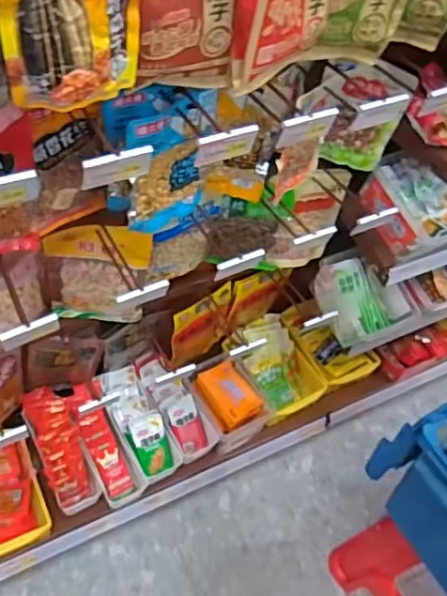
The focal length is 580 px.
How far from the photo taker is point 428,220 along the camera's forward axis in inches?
42.77

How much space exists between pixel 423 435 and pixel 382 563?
62.3 cm

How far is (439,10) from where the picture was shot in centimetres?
81.5

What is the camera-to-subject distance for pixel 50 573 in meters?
1.364

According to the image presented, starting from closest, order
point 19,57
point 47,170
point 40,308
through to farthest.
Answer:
point 19,57 < point 47,170 < point 40,308

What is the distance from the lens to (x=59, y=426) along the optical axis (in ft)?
4.131

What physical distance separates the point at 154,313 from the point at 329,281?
0.400 meters

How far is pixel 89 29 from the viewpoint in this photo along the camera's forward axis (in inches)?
21.21

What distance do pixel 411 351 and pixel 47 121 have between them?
1.125m

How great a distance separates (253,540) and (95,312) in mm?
762

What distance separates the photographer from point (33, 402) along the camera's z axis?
1305 millimetres

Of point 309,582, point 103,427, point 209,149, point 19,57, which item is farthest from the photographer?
point 309,582

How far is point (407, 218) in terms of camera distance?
3.529 feet

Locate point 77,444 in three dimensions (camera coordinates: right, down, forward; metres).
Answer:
(-0.319, 0.316, 1.262)

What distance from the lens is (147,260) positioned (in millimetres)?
1020

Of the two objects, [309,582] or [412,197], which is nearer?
[412,197]

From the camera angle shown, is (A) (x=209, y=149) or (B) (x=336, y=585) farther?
(B) (x=336, y=585)

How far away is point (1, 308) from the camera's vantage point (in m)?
0.980

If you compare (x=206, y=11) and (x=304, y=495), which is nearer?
(x=206, y=11)

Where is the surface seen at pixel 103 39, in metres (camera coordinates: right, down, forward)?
(-0.120, -0.259, 0.558)

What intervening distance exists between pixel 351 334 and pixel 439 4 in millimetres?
717

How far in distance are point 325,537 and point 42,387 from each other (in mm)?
839

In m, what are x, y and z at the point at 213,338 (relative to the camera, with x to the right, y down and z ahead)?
(-0.027, 0.097, 1.442)
